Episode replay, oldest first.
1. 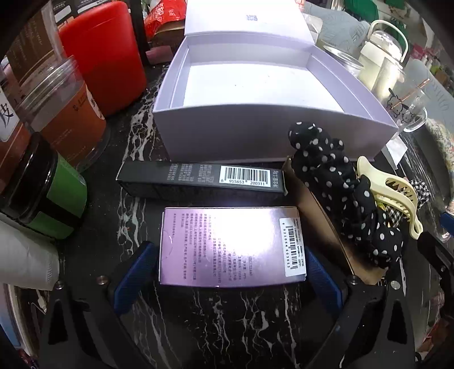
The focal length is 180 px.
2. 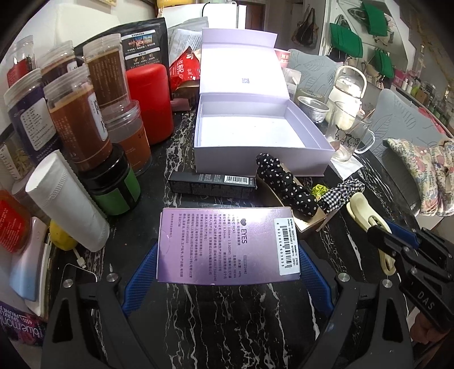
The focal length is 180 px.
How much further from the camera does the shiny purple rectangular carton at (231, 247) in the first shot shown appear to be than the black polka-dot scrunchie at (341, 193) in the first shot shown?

1.3 inches.

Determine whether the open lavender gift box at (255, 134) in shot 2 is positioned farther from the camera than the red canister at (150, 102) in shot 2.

yes

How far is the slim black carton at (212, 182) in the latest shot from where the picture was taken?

8.9 inches from the camera.

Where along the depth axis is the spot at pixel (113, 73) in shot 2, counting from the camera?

It's 6.1 inches away.

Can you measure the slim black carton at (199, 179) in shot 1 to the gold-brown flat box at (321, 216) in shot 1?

3.0 inches or so.

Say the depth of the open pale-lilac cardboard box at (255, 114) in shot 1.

The open pale-lilac cardboard box at (255, 114) in shot 1 sits about 3.9 inches away.

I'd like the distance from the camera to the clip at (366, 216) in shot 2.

5.3 inches, roughly.

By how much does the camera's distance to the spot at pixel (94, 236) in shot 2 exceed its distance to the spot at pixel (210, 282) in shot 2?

About 2.8 inches.

